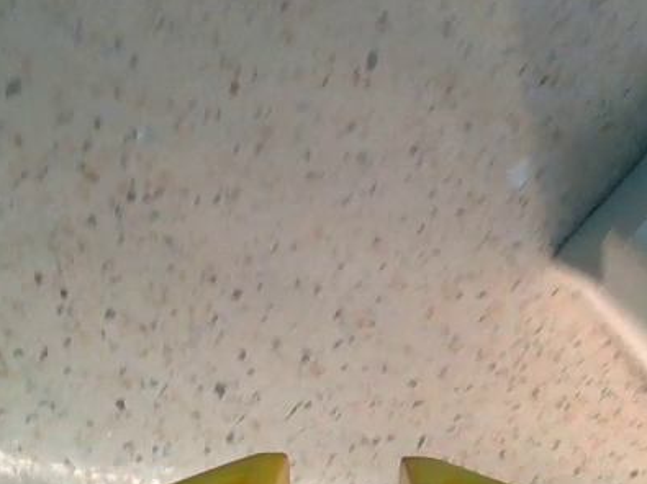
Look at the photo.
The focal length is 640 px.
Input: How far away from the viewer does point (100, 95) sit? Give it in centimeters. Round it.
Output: Point (100, 95) sits about 16 cm away.
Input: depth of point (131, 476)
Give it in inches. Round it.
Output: Maybe 7 in.
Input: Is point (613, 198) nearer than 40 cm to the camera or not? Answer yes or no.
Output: Yes
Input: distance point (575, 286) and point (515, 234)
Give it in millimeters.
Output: 35 mm or so.
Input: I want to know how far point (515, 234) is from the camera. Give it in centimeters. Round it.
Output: Its depth is about 21 cm.
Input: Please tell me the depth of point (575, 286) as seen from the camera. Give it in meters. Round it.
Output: Somewhere near 0.23 m.
